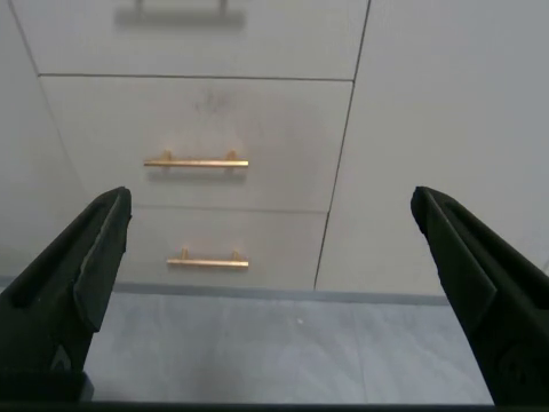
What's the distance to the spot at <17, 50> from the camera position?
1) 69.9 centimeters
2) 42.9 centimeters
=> 2)
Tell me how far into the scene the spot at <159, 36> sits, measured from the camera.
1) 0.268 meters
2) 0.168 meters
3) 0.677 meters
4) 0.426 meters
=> 4)
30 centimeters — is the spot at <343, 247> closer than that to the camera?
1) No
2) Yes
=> 1)
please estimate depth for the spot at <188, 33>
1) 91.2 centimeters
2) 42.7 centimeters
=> 2)
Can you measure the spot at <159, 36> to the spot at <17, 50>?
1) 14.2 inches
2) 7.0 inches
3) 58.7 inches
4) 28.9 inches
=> 2)
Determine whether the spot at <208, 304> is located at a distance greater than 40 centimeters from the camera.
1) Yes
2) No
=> 1)
